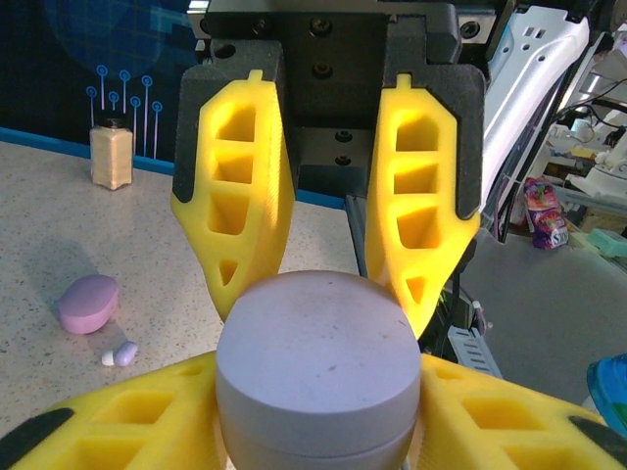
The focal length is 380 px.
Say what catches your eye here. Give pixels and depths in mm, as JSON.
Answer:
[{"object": "pinkish-purple case", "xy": [88, 301], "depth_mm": 330}]

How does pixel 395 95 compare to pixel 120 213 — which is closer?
pixel 395 95

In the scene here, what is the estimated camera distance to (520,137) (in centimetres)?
66.3

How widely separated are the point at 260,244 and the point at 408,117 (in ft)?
0.161

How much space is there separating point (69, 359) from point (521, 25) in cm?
49.5

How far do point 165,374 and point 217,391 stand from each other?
14 millimetres

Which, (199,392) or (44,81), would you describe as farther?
(44,81)

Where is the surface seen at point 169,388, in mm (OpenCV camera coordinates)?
(-27, 29, 71)

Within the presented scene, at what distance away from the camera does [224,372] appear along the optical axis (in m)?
0.067

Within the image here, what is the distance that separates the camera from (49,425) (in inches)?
2.33

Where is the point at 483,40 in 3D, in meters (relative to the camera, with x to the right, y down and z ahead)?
(0.052, -0.059, 0.115)

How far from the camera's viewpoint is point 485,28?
0.366 feet

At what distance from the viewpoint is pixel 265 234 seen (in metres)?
0.096

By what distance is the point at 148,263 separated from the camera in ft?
1.416

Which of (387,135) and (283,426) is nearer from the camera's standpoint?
(283,426)

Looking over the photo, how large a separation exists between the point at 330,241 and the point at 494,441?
1.698ft

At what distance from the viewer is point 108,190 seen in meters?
0.553

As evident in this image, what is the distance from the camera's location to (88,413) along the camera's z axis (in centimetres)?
6.2
